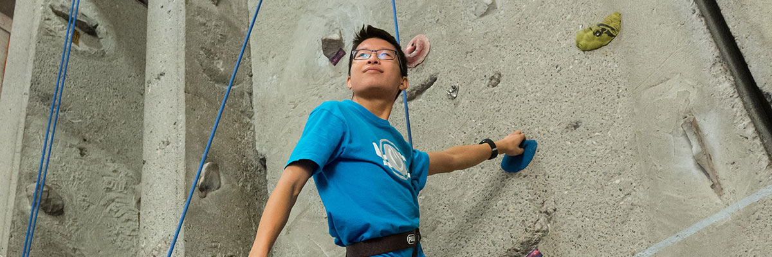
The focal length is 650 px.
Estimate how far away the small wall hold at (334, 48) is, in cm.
194.4
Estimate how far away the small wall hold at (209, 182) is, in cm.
183.1
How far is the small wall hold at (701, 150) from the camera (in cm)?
121.4
